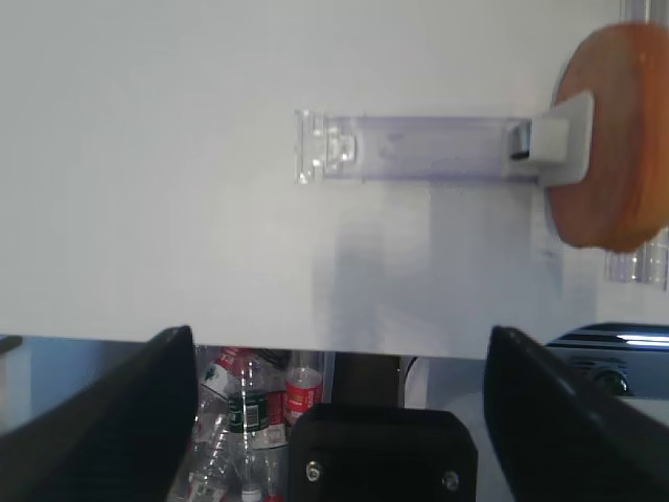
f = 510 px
Tell me how far into the scene the spot at (x=3, y=170) sits, measured from the camera. -> 11.2in
If I'm looking through this camera, how far away is the spot at (x=225, y=155)? -> 10.9in
distance camera the spot at (x=541, y=475) -> 3.5in
